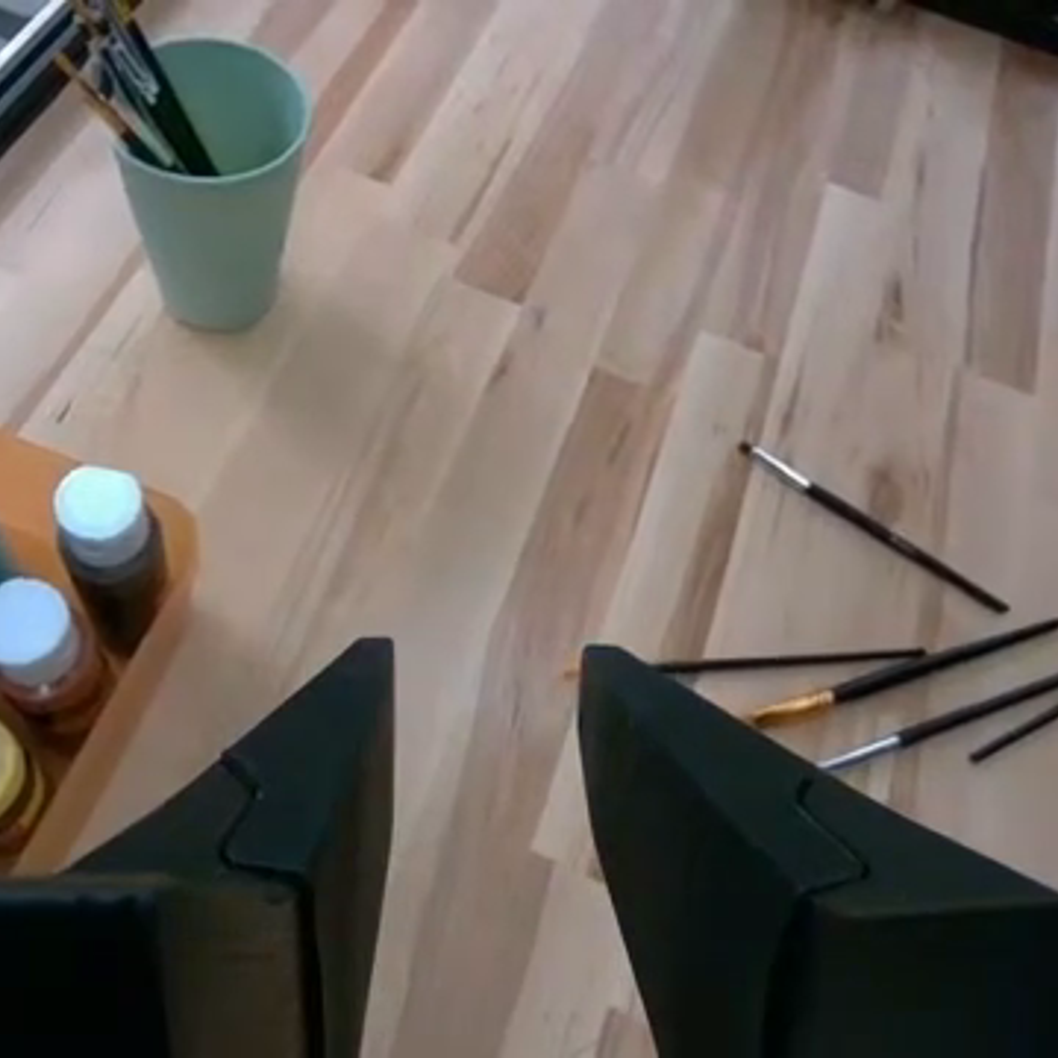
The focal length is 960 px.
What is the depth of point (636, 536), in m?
0.430
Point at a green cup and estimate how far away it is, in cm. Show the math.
Location: (213, 218)
Edges: (121, 166), (291, 200)
Span in the image = sqrt((291 - 121)^2 + (200 - 166)^2) = 173 px
Actual span ≈ 6.7 cm
Distance = focal length * actual span / span in the image = 960 * 6.7 / 173 = 37.2 cm
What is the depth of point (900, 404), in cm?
48.3
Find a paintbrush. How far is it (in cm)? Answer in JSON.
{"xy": [756, 454], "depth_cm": 45.5}
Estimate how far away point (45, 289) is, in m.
0.448
